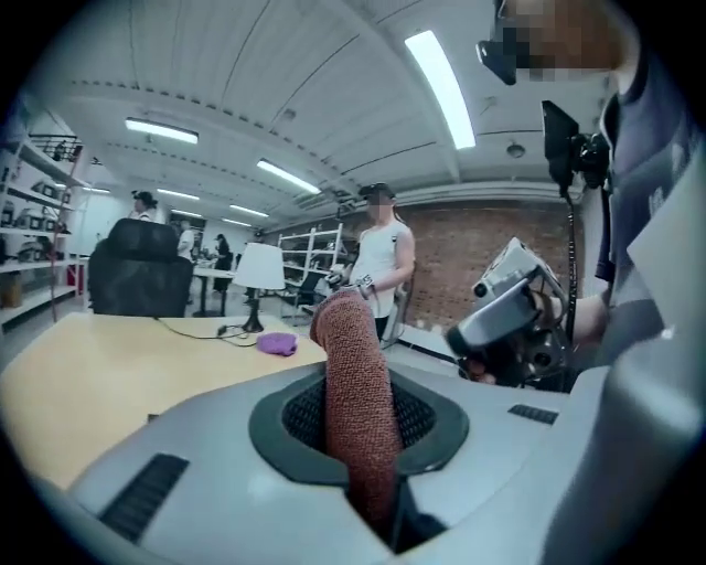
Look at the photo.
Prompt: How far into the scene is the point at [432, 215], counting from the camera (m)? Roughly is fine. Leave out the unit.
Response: 2.62

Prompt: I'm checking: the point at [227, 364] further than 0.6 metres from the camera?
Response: No.

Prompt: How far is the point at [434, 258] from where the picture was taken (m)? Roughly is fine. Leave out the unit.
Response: 2.57

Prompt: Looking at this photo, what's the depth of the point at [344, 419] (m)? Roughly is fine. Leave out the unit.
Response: 0.06

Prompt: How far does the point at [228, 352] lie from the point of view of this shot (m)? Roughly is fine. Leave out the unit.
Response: 0.44

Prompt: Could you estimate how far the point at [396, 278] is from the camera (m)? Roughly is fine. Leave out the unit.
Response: 0.86

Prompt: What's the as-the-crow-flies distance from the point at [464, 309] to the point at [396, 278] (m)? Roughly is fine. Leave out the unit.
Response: 2.02

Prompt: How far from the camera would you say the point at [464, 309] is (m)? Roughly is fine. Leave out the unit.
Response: 2.19

